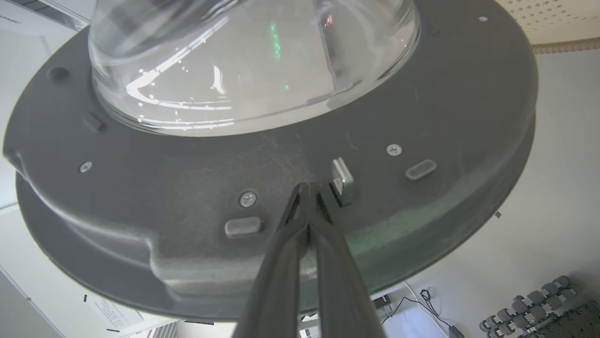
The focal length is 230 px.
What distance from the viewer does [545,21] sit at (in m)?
0.266

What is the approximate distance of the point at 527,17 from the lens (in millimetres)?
267

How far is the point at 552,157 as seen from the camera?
1.169 ft

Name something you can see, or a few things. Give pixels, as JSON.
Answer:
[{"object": "metal latch", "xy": [342, 180]}]
